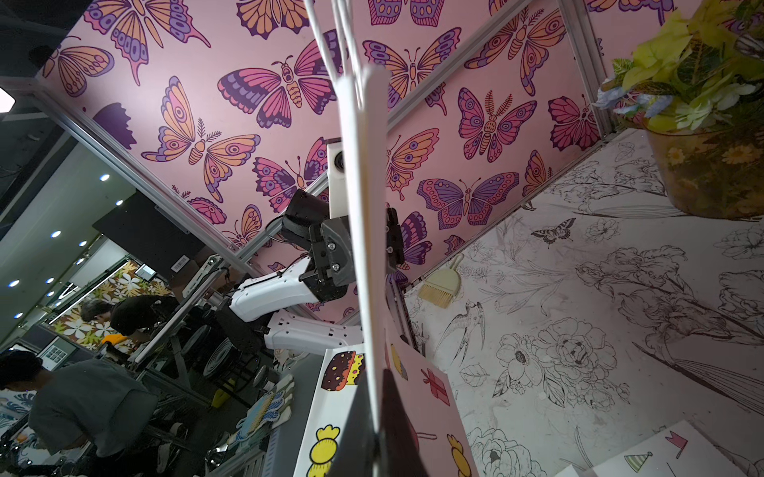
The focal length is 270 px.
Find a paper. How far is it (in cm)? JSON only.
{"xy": [677, 452], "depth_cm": 30.4}
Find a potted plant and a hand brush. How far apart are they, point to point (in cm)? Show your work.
Potted plant: pixel (685, 92), depth: about 36.5 cm
Hand brush: pixel (441, 285), depth: about 72.8 cm
Offset in the image plane: about 39.4 cm
Depth offset = 72.8 - 36.5 = 36.3 cm
Distance = sqrt(offset in the image plane^2 + depth offset^2) = sqrt(39.4^2 + 36.3^2) = 53.6 cm
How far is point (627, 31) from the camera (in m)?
0.554
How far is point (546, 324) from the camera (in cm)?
49.0
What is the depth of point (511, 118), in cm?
70.7
